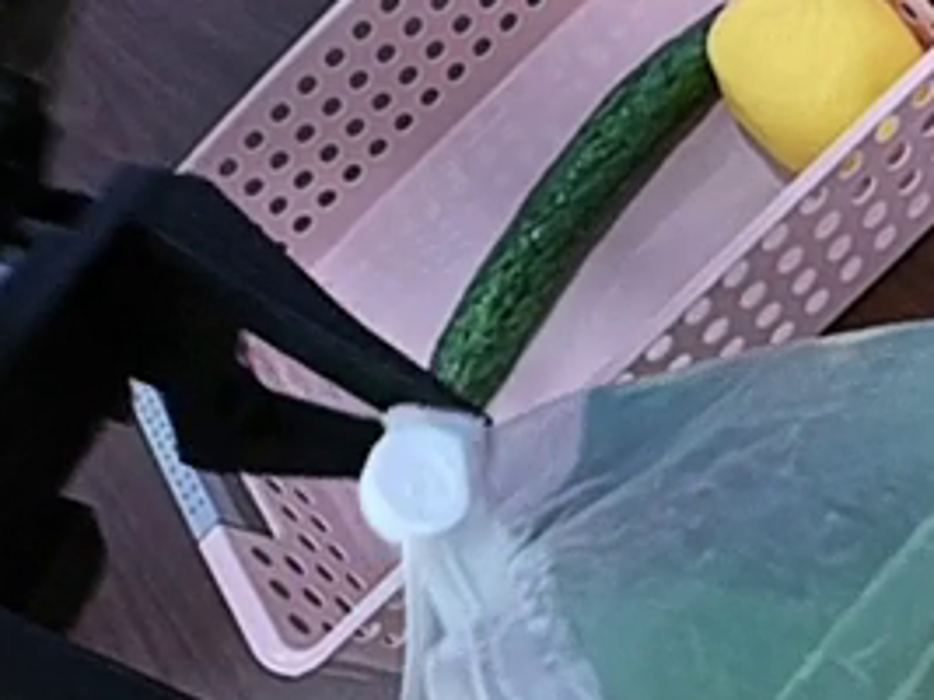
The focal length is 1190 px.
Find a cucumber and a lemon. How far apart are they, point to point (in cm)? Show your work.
Cucumber: pixel (648, 110), depth ≈ 41.4 cm
Lemon: pixel (806, 47), depth ≈ 34.7 cm
Offset in the image plane ≈ 4.6 cm
Depth offset = 41.4 − 34.7 = 6.7 cm
Straight-line distance = √(offset in the image plane² + depth offset²) = √(4.6² + 6.7²) = 8.1 cm
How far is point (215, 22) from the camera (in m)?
0.60
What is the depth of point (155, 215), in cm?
20.8
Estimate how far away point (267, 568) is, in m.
0.36
